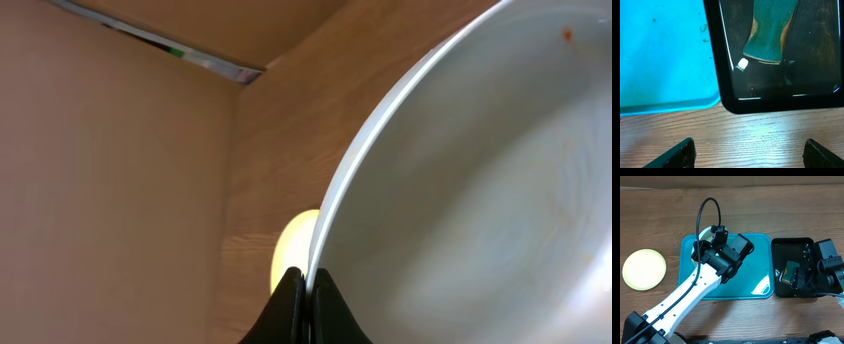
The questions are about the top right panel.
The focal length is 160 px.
Question: Compute the distance along the gripper's forward axis from the finger tips to the green sponge @ (770, 28). Answer in meters.
Answer: 0.160 m.

Question: Compute the distance along the gripper's forward axis from the finger tips to the black tray @ (790, 103). Answer in meters.
Answer: 0.150 m.

Question: what in-plane offset gets the end effector aligned with the green sponge @ (770, 28) in the wrist cam view
Answer in meters.
Answer: Right 0.029 m, up 0.053 m.

Question: Is the black tray @ (790, 103) to your left, gripper-wise?
Answer: Nope.

